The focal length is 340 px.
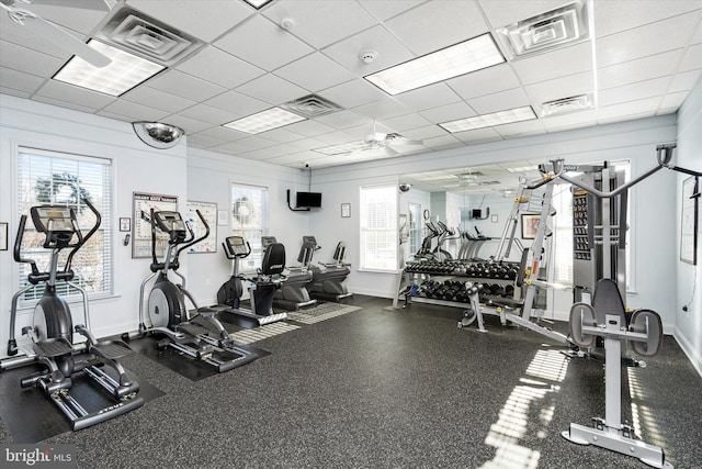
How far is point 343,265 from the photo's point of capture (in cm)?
690

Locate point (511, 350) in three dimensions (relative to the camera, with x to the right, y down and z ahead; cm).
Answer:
(176, 127, 373)

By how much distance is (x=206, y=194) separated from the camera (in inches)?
234

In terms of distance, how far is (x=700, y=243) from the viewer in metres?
3.16

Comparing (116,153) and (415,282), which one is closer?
(116,153)

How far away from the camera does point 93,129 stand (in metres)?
4.20

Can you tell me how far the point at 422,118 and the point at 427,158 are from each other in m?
1.93

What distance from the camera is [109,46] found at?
271cm

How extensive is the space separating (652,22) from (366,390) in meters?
3.37

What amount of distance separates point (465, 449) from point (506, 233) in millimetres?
2820

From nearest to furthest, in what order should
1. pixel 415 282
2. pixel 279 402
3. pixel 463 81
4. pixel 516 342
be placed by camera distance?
pixel 279 402 → pixel 463 81 → pixel 516 342 → pixel 415 282

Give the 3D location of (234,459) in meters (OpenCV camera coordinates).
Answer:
(-0.67, 1.28, 1.95)

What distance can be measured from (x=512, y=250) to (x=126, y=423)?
488cm

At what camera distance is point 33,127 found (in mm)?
3742

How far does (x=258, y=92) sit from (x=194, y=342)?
2.78 m

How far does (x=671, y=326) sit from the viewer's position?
4195mm

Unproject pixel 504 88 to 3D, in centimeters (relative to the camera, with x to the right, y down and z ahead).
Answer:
(154, -147, 344)

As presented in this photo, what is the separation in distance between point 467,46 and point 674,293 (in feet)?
13.2

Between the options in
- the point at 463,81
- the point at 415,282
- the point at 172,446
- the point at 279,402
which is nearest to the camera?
the point at 172,446

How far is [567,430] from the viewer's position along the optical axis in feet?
7.31

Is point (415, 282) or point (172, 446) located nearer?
point (172, 446)

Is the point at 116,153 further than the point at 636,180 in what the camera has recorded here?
Yes

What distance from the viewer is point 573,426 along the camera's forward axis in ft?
7.05
